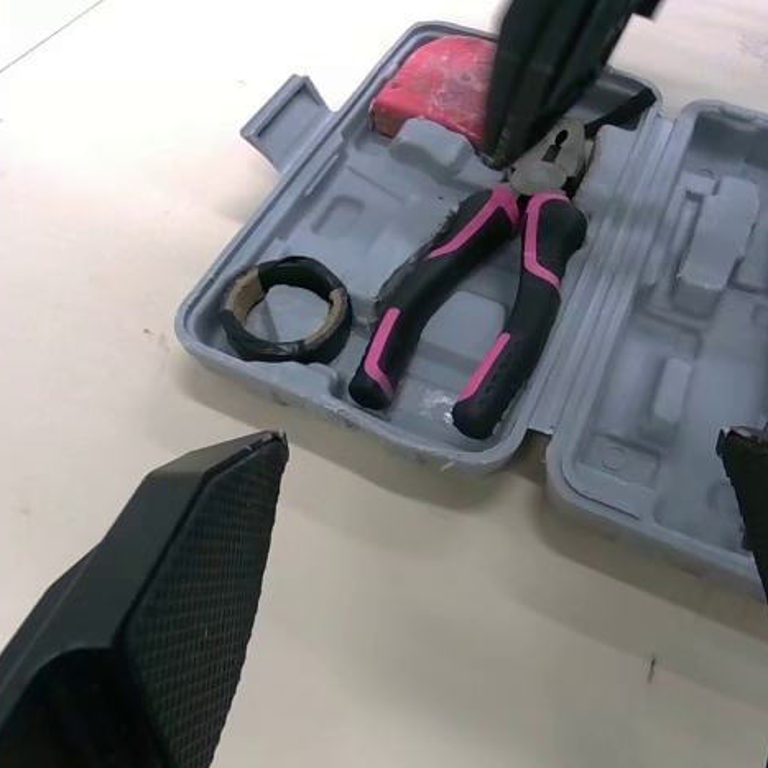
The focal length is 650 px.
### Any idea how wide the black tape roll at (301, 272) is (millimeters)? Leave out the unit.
45

